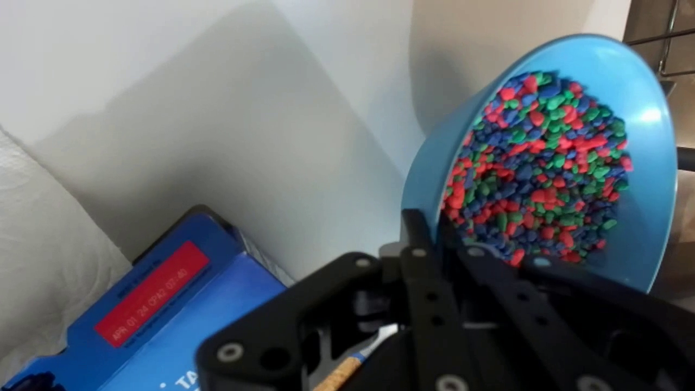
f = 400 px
> Estimate the camera's range to the point at (410, 286). (in cm)
10.2 centimeters
> I'd like the distance from the camera to the point at (629, 288). (in cm)
11.0 centimeters
> Depth order question: does the point at (296, 241) come after the point at (90, 144) going away from the camera? True or false?
true
